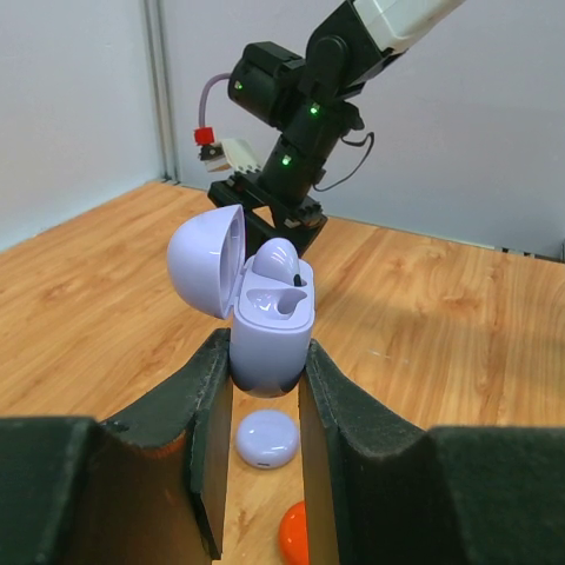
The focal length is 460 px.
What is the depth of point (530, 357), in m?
0.454
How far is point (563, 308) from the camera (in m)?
0.524
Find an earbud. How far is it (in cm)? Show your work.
Position in the image: (276, 261)
Edges: (256, 251), (300, 266)
Size in pixels = sqrt((300 - 256)^2 + (266 - 251)^2) = 46 px
Real size: about 1.3 cm
Distance = focal length * real size / size in pixels = 460 * 1.3 / 46 = 13.0 cm
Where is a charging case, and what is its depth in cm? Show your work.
Position in the image: (212, 276)
Edges: (202, 214), (301, 370)
Size in pixels = sqrt((301 - 202)^2 + (370 - 214)^2) = 185 px
Real size: about 4.7 cm
Distance = focal length * real size / size in pixels = 460 * 4.7 / 185 = 11.7 cm
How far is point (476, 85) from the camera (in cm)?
64.6
